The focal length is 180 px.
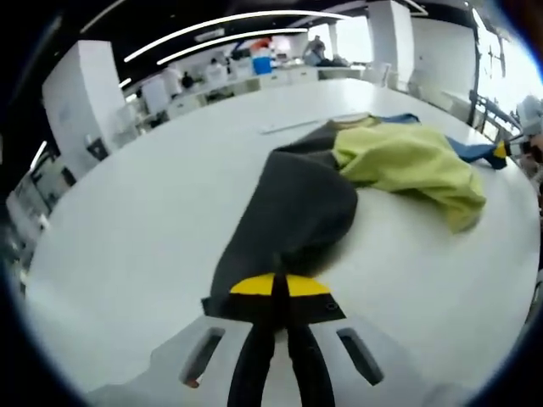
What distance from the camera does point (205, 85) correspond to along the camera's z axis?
1.943 m

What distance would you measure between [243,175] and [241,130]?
0.197 meters

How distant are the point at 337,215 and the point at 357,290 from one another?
6.5 centimetres

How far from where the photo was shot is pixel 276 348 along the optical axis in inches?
3.80

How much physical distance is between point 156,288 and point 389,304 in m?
0.217

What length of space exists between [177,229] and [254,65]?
7.965ft

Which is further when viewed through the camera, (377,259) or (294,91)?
(294,91)

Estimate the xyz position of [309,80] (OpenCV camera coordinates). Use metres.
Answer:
(0.423, -1.601, 2.026)

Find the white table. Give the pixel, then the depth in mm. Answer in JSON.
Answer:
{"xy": [127, 229], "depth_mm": 212}

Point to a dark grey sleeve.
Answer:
(288, 212)

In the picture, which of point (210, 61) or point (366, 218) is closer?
point (366, 218)

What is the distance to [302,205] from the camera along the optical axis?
0.512 feet

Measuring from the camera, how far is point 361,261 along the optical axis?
5.41 inches

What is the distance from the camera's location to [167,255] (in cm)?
17.0

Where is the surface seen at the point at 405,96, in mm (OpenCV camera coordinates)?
(585, -476, 571)

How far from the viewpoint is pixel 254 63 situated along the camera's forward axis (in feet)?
5.978

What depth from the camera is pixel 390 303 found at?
0.104 m

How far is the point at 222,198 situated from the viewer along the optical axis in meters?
0.225

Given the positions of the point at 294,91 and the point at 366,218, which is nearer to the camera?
the point at 366,218
